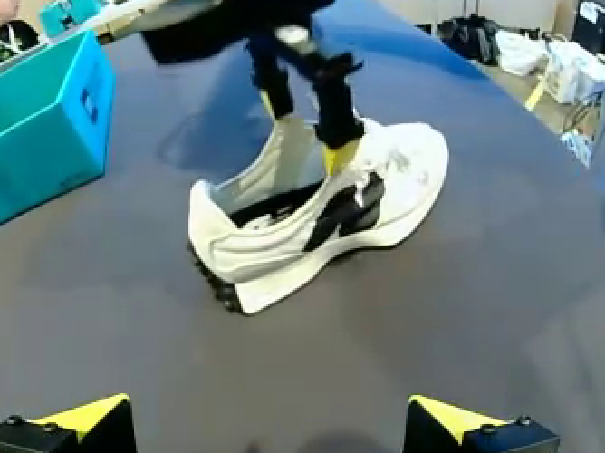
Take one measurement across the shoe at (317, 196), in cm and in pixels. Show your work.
Real span: about 13.5 cm
Endpoints: (280, 120), (345, 253)
Span in the image = sqrt((345 - 280)^2 + (253 - 120)^2) = 148 px
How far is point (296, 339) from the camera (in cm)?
33.0
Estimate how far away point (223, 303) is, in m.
0.360
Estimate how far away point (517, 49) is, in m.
1.741
